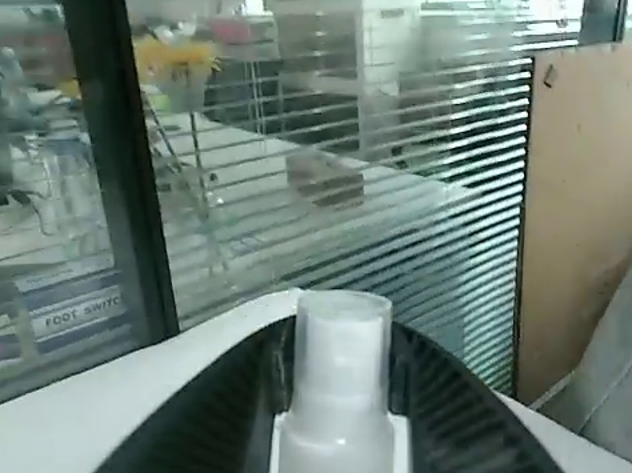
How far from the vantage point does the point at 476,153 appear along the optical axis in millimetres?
905

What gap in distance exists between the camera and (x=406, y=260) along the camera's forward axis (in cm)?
89.1

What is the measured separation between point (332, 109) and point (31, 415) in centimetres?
45.6

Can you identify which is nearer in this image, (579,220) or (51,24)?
(51,24)

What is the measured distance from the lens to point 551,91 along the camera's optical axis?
35.35 inches

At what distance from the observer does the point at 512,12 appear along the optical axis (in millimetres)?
861

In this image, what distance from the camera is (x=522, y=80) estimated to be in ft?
2.993

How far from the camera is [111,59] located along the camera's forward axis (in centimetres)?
58.6

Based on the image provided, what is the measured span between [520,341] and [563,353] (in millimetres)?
150

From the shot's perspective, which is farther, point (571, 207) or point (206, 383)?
point (571, 207)

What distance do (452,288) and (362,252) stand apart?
21.8cm

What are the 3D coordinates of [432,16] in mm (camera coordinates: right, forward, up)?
(153, 783, 288)

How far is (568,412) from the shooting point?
504 millimetres

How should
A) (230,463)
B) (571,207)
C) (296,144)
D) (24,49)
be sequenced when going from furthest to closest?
1. (571,207)
2. (296,144)
3. (24,49)
4. (230,463)

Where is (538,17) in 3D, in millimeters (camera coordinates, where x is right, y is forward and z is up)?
(336, 893, 332)

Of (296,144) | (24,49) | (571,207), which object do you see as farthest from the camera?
(571,207)

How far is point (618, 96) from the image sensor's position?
99.7cm

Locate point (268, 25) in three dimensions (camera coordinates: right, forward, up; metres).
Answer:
(-0.051, 0.664, 0.229)

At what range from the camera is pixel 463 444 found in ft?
0.302

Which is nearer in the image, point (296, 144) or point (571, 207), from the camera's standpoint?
point (296, 144)

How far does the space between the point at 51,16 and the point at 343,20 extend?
31.4 cm

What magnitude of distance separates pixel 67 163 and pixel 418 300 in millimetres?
547

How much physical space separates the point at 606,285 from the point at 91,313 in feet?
3.126
